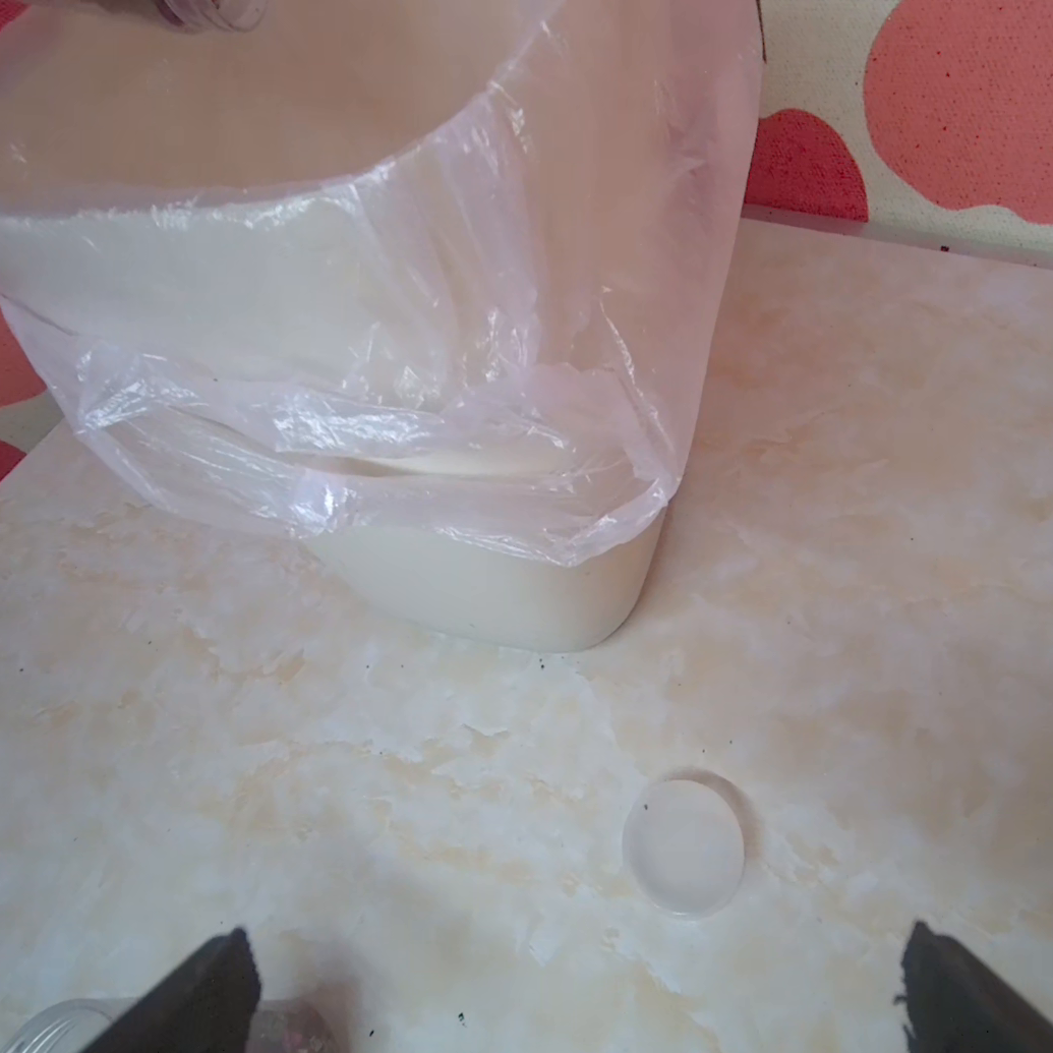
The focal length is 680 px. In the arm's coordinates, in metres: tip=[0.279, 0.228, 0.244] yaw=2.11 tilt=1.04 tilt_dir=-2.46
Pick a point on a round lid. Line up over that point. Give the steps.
Round lid: at (681, 832)
Going straight down, the gripper lands at: (701, 1028)
Offset right in the picture ≈ -0.002 m
Offset up in the picture ≈ 0.074 m
Picture right, in the arm's axes = (cos(yaw), sin(yaw)) = (cos(2.11), sin(2.11)) = (-0.513, 0.858)
Picture up, in the arm's axes = (-sin(yaw), cos(yaw)) = (-0.858, -0.513)
Move = offset right * picture right + offset up * picture up = -0.002 * (-0.513, 0.858) + 0.074 * (-0.858, -0.513) = (-0.062, -0.040) m
Goal = tip + move = (0.279, 0.228) + (-0.062, -0.040) = (0.217, 0.188) m
Length of the move = sqrt((-0.062)^2 + (-0.040)^2) = 0.074 m
Lined up before the move (within 0.02 m)? 0.074 >= 0.02, so no
